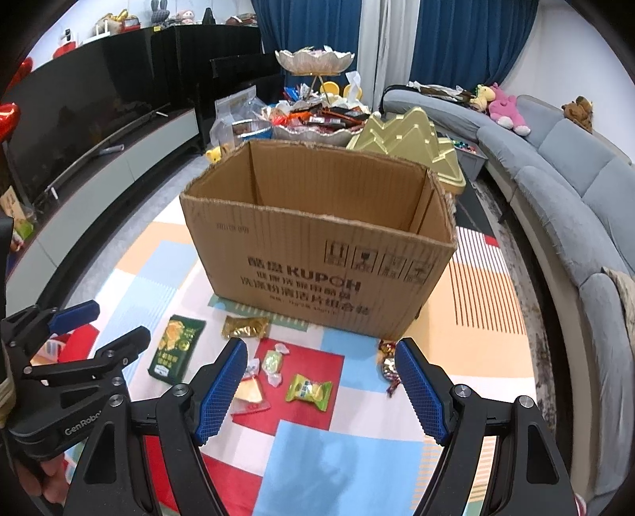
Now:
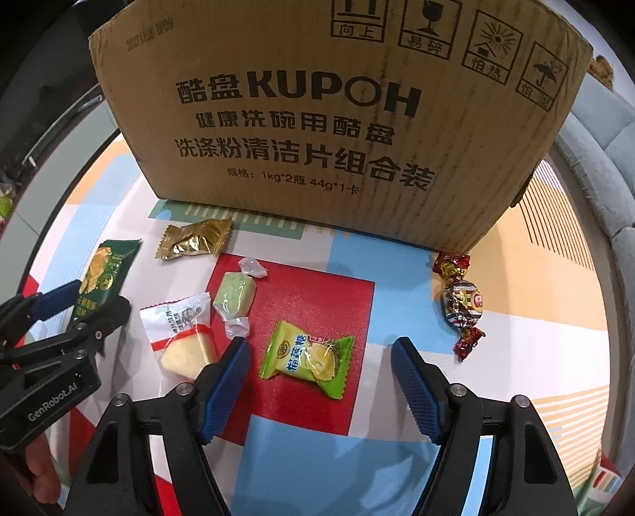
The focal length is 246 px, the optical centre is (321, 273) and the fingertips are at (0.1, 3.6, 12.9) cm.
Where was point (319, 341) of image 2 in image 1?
[316, 383]
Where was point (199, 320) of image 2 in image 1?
[254, 372]
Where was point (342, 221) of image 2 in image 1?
[329, 323]
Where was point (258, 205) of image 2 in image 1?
[283, 312]
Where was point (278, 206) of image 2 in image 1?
[295, 314]
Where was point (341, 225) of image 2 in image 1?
[329, 325]
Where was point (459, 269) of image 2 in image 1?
[390, 349]
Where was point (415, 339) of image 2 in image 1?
[365, 384]
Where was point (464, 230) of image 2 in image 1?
[392, 330]
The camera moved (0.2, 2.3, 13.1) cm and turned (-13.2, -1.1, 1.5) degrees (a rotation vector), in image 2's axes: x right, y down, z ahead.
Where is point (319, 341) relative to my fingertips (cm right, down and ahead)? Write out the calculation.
Match in image 1: (316, 383)
Lens distortion: too large to triangulate
Depth by eye ≈ 10.6 cm
Right of the camera = (x - centre x) × depth / focal length = (319 - 321) × 10.6 / 246 = -0.1 cm
Down from the camera = (y - centre y) × depth / focal length = (341 - 273) × 10.6 / 246 = 2.9 cm
Offset = (right, down, depth) - fingertips = (-0.1, 2.9, 10.6) - (0.1, 3.6, 12.9) = (-0.2, -0.7, -2.3) cm
Between the fingers? maybe
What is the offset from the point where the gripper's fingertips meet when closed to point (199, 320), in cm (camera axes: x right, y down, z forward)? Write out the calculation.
Match in image 1: (254, 372)
Lens distortion: large, but it has little effect on this depth
With the camera's turn undone = (254, 372) rotated by (13.2, 1.1, -1.5) degrees = (265, 312)
Disparity in x = 265 - 199 = 66 px
Pixels from centre = 265 - 321 = -56 px
Depth = (focal length × move right - pixels from centre × move ahead) / disparity = (246 × 0.2 - (-56) × 13.1) / 66 = (49.2 - (-733.6)) / 66 = 782.8 / 66 = 11.9 cm
Right of the camera ≈ -6.6 cm
Down from the camera ≈ 2.5 cm
Offset = (right, down, depth) - fingertips = (-6.6, 2.5, 11.9) - (0.1, 3.6, 12.9) = (-6.7, -1.1, -1.0) cm
Between the fingers? no
